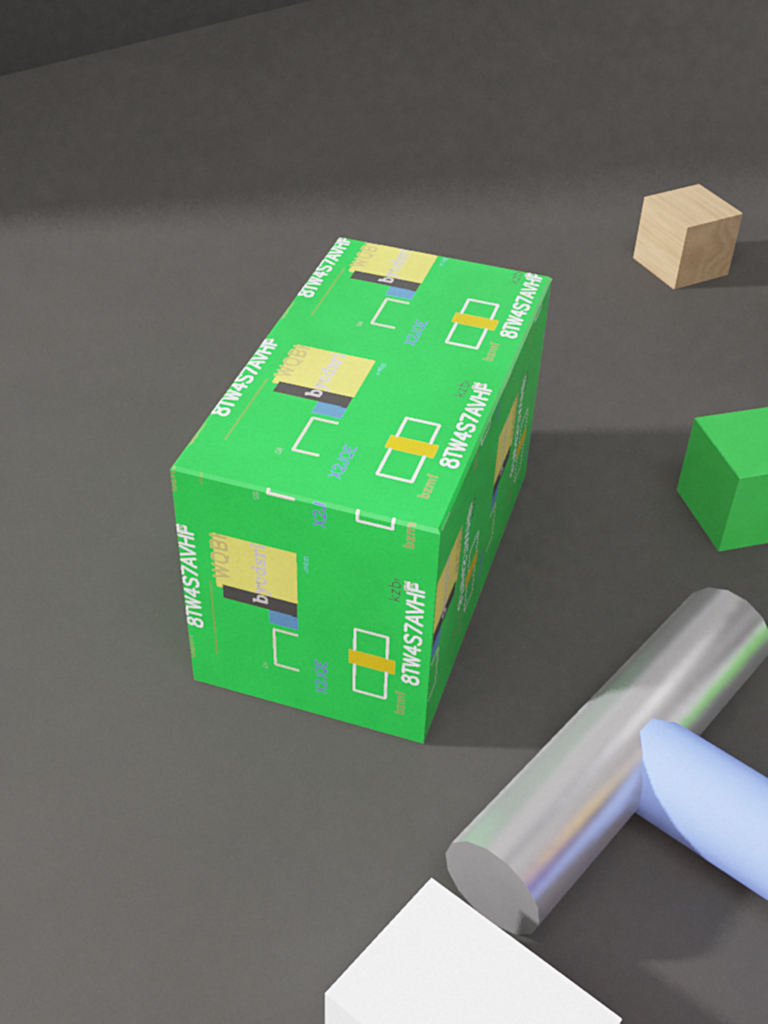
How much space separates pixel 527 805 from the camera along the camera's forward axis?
0.28 meters

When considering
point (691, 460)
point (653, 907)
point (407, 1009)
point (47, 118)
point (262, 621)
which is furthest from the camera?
point (47, 118)

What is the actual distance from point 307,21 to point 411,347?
0.47 m

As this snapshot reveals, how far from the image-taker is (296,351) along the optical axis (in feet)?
1.07

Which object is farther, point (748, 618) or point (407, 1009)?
point (748, 618)

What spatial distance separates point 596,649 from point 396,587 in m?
0.09

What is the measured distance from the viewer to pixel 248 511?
0.29m

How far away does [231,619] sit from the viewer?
1.045 feet

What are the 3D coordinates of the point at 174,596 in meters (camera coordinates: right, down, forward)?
(-0.063, 0.025, 0.365)

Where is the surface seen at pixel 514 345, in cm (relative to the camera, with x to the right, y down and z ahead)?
(3.6, -4.5, 33.3)

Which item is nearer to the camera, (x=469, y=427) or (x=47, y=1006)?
(x=47, y=1006)

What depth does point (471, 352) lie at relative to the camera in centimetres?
32.9

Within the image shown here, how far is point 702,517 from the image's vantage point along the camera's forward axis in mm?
394

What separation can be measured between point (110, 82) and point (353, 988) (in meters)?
0.53

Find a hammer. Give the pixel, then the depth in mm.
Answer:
(630, 772), 294 mm

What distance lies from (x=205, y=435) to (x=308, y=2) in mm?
537

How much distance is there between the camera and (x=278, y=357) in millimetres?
325

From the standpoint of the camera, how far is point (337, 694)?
32.4cm
